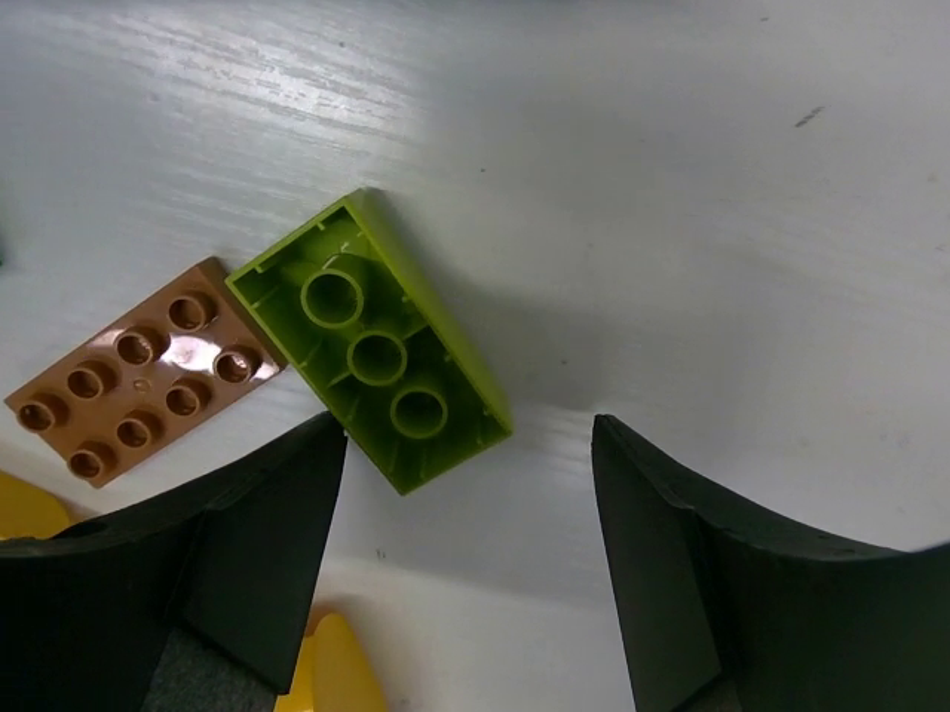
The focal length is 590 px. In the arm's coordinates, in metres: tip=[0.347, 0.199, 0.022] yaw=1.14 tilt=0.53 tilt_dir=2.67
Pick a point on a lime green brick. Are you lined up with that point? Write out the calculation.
Lime green brick: pixel (345, 303)
Spot straight below the gripper: (465, 426)
Gap right in the picture ≈ -0.026 m
Gap up in the picture ≈ 0.035 m
Picture right, in the arm's axes = (cos(yaw), sin(yaw)) = (cos(1.14), sin(1.14)) = (0.418, 0.909)
Picture up, in the arm's axes = (-sin(yaw), cos(yaw)) = (-0.909, 0.418)
Move = gap right × picture right + gap up × picture up = -0.026 × (0.418, 0.909) + 0.035 × (-0.909, 0.418) = (-0.043, -0.009) m
Target = tip + move = (0.347, 0.199) + (-0.043, -0.009) = (0.304, 0.190) m
Distance to move = √((-0.043)² + (-0.009)²) = 0.044 m
Lined up (within 0.02 m)? 0.044 ≥ 0.02, so no
